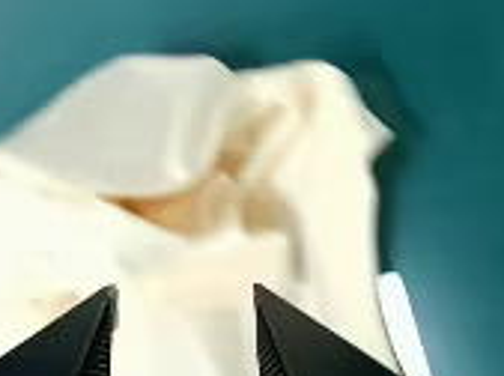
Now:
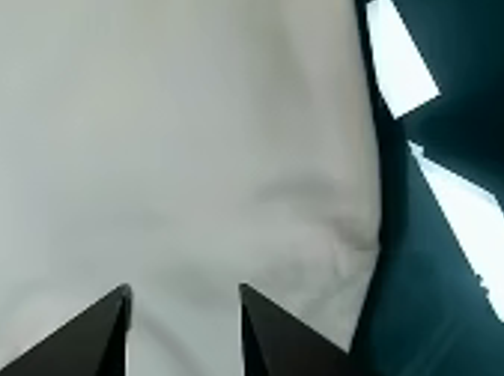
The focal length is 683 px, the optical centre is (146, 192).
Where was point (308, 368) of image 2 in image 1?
on the gripper
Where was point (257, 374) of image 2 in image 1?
on the gripper
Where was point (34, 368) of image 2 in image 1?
on the gripper
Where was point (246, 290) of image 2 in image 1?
on the gripper
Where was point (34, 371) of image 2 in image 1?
on the gripper
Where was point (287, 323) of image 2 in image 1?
on the gripper
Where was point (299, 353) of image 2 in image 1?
on the gripper
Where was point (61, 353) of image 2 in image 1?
on the gripper
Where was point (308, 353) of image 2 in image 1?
on the gripper
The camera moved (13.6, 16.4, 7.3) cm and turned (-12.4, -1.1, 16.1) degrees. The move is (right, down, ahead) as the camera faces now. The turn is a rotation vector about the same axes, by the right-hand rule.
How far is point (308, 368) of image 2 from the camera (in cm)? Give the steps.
In image 1: it moves with the camera, so can't triangulate
Depth ≈ 13.9 cm
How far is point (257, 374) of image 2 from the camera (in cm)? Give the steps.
In image 1: it moves with the camera, so can't triangulate
Depth ≈ 17.0 cm
